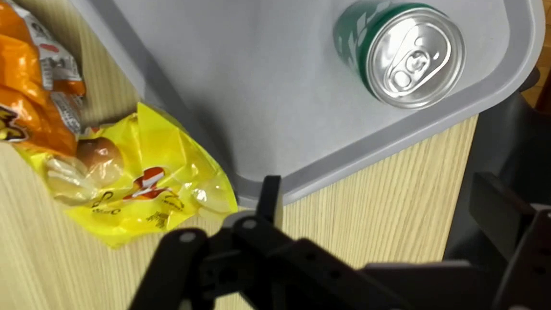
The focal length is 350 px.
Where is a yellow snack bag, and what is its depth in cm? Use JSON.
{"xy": [141, 177], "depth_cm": 27.3}
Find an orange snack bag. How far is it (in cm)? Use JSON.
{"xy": [41, 81], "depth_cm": 22.2}
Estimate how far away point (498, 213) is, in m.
0.13
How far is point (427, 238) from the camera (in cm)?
37.3
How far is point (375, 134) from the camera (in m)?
0.31
